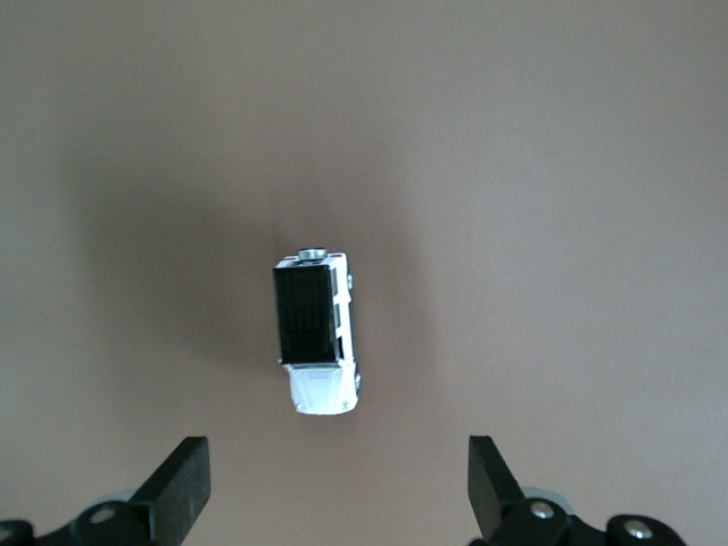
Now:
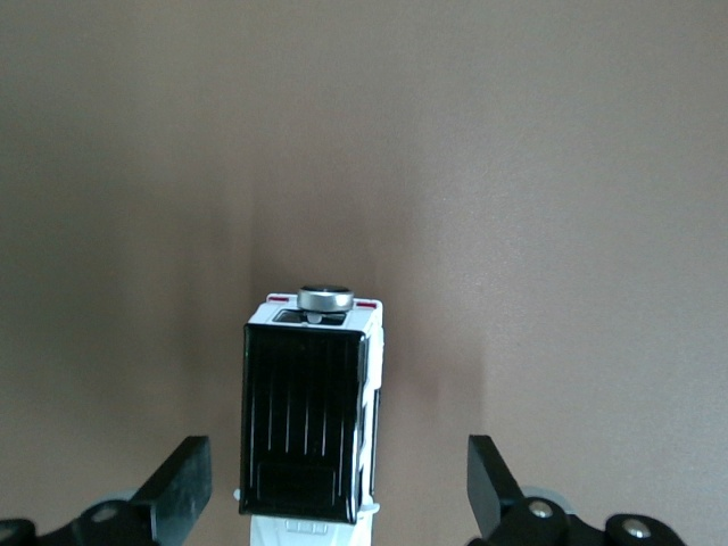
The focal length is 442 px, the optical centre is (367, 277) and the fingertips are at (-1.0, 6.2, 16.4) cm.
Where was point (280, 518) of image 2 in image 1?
[303, 369]
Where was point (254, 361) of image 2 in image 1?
[279, 286]
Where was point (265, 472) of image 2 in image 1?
[291, 340]
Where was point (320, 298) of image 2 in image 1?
[309, 253]
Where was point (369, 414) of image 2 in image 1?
[343, 311]
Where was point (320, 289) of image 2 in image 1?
[309, 248]
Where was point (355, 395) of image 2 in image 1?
[328, 294]
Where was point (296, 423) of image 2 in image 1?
[302, 313]
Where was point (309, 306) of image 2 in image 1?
[304, 257]
